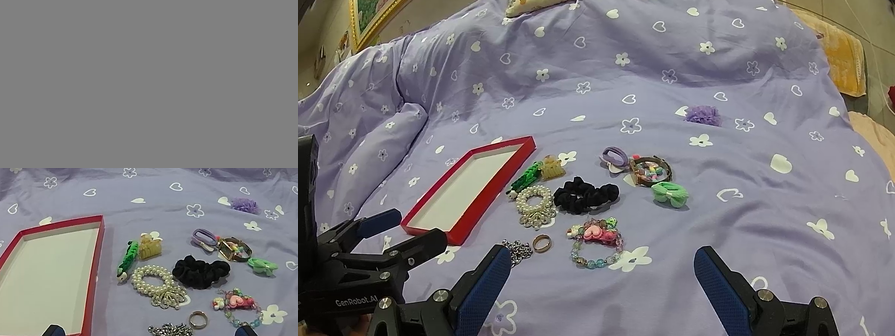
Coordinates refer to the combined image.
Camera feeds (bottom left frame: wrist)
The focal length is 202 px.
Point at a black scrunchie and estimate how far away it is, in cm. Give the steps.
Pixel: (200, 270)
Edge pixels: (173, 268), (224, 277)
Span in pixels = √((224 − 173)² + (277 − 268)²) = 52 px
Real span ≈ 8.0 cm
Distance from the camera = focal length × real span ÷ span in pixels = 202 × 8.0 ÷ 52 = 31.1 cm
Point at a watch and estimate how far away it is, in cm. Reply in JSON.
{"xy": [234, 248], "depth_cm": 36.3}
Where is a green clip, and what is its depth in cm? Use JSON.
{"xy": [128, 259], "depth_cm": 30.6}
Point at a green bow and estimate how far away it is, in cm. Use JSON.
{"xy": [263, 265], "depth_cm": 29.7}
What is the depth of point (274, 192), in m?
0.588
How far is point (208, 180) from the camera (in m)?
0.586
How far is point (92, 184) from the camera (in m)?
0.536
